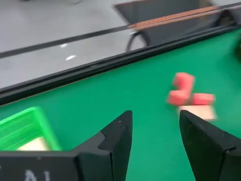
Question: Going 200 millimetres along the direction the fingers point: short of the cream block at pixel (33, 144) still? Yes or no?
Answer: no

Question: Tell me whether the cream block at pixel (33, 144) is left or right of the end effector.
Answer: left

Question: gripper cam: up or down to line up with the cream block at pixel (33, 144)?
Answer: down

